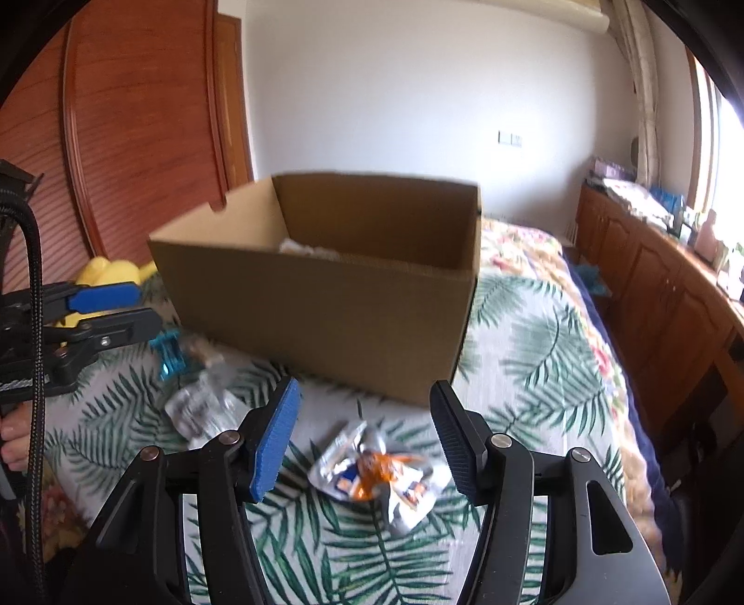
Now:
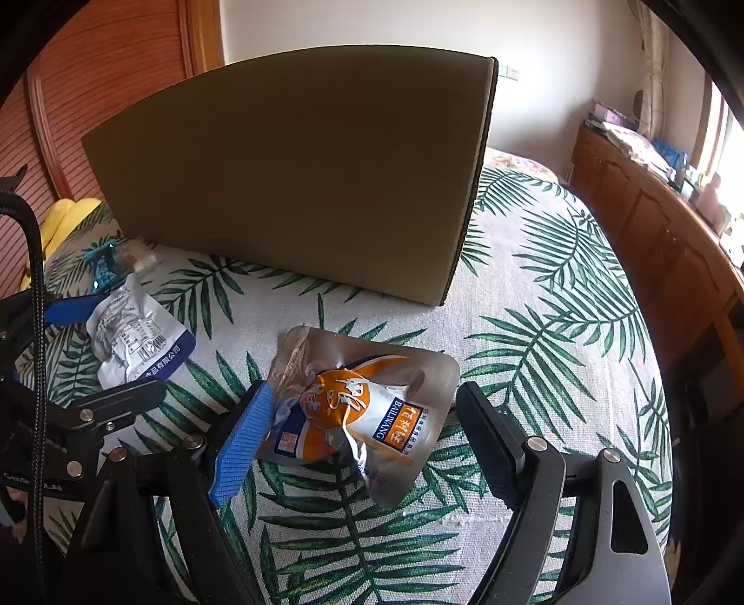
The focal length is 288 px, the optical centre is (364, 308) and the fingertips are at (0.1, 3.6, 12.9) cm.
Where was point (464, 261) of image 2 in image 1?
[460, 370]
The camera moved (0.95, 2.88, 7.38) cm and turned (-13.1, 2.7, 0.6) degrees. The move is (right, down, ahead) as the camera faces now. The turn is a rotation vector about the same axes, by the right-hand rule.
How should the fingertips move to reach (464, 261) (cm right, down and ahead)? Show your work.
Match in image 1: (460, 370)
Lens distortion: too large to triangulate
Depth ≈ 17.4 cm
Right of the camera ≈ 6.4 cm
Down from the camera ≈ -3.0 cm
Offset = (right, down, depth) - fingertips = (6.4, -3.0, 17.4) - (0.1, 3.6, 12.9) = (6.3, -6.6, 4.5) cm
Would the fingertips close on that exact spot? no
